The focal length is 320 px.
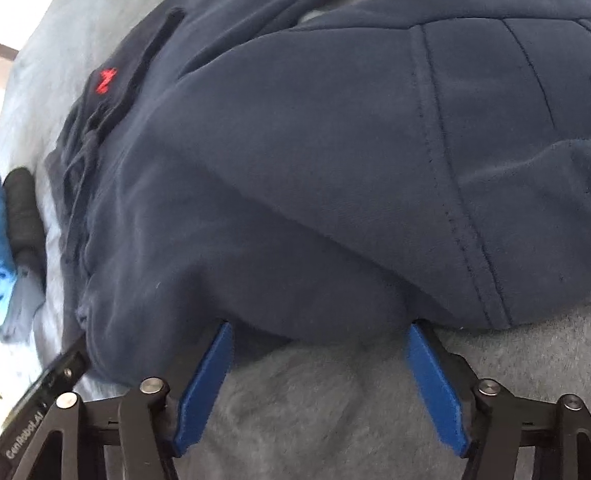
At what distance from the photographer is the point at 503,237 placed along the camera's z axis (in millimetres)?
71

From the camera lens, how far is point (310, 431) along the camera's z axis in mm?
111

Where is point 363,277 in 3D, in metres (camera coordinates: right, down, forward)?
(0.022, 0.012, 0.101)

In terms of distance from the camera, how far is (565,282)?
65 mm

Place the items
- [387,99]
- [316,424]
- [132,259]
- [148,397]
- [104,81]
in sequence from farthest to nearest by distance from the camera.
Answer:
[104,81]
[132,259]
[316,424]
[387,99]
[148,397]

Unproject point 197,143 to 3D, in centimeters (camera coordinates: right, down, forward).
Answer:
(-3.8, -3.6, 11.2)

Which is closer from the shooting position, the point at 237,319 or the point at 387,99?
the point at 387,99

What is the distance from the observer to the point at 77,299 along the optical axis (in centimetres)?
18.3

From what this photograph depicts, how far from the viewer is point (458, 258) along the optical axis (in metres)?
0.078

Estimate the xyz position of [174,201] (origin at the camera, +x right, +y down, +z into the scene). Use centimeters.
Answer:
(-5.0, -1.5, 12.3)

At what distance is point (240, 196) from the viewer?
113 millimetres

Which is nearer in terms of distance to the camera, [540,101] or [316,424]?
[540,101]

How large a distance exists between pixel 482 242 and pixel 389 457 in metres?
0.085

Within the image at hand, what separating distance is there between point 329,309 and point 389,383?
0.119 feet

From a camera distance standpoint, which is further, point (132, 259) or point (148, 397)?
point (132, 259)

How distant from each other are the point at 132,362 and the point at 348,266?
3.99 inches

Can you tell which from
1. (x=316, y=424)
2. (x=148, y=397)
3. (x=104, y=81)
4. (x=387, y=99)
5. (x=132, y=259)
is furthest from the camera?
(x=104, y=81)

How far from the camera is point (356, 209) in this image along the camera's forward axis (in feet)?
0.293

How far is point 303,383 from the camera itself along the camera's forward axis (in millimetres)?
116

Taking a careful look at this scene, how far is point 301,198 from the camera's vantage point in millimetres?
97

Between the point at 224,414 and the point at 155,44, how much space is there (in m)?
0.240

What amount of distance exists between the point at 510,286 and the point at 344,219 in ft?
0.174

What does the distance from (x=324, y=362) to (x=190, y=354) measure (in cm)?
5.3
